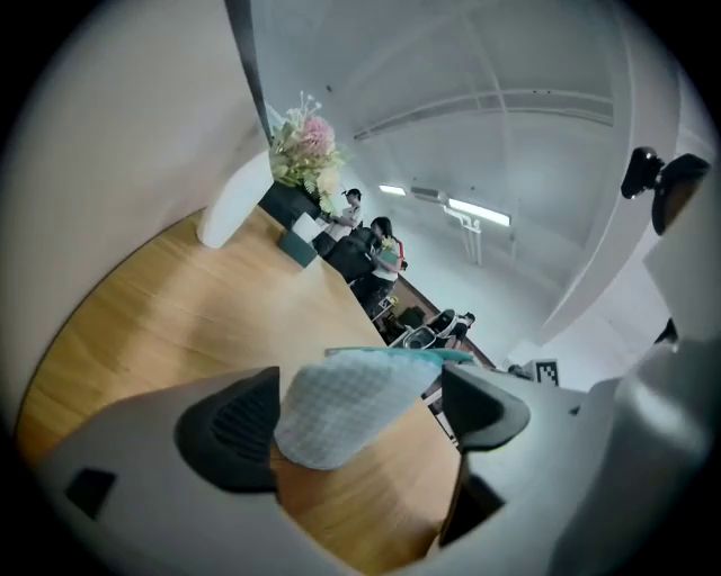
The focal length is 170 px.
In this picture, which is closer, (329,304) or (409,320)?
(329,304)

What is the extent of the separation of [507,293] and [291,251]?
3759 mm

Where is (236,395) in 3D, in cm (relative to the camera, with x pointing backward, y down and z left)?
(-5.6, 4.8, 5.5)

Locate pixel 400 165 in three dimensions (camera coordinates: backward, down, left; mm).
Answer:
(-3846, -3120, -1007)

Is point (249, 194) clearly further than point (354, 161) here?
No

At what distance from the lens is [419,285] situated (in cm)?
392.0

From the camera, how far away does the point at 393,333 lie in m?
3.191

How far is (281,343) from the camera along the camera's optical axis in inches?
9.89

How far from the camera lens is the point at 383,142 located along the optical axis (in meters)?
3.522

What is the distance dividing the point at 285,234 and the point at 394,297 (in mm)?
3604

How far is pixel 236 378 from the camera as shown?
0.068 m

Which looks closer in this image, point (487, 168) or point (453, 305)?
point (487, 168)

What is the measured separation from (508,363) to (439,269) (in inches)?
96.40

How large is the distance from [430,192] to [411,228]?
2011 millimetres

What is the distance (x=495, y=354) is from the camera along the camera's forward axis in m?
2.355

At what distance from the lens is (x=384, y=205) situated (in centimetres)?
555.1

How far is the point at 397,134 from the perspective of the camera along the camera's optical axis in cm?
297.8

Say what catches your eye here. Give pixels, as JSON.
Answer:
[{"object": "pouch", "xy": [338, 394]}]
